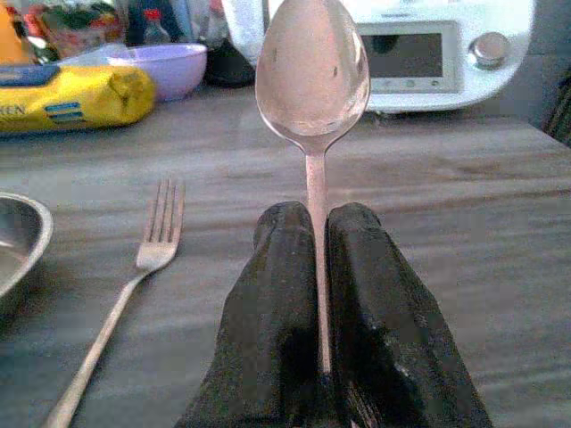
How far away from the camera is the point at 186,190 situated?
0.281 meters

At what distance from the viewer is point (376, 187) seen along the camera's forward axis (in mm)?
274

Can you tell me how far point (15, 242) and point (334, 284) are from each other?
0.208 meters

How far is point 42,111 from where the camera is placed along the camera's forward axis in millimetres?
370

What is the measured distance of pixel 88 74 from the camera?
1.276 ft

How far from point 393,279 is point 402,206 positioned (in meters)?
0.196

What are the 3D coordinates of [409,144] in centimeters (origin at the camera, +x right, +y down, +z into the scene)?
(12.0, -6.2, 34.9)

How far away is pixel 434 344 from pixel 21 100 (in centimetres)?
44.8

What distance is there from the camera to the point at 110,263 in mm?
205

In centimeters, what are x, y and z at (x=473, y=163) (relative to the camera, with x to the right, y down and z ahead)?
(16.0, -3.8, 30.6)

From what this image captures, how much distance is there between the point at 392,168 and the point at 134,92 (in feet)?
0.977

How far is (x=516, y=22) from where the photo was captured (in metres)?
0.377

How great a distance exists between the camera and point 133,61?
1.506ft

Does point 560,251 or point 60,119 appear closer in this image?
point 560,251

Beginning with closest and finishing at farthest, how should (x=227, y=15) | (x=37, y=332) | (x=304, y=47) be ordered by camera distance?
(x=304, y=47) < (x=37, y=332) < (x=227, y=15)

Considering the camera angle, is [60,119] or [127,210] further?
[60,119]

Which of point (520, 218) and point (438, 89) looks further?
point (438, 89)

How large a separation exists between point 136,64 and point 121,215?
29.0 centimetres

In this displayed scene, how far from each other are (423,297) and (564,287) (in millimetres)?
162

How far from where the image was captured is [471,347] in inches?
5.94

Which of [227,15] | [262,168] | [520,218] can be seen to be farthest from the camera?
[227,15]

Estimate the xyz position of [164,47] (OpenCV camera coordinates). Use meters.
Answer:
(-0.189, -0.254, 0.575)

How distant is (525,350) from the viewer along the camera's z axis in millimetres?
148
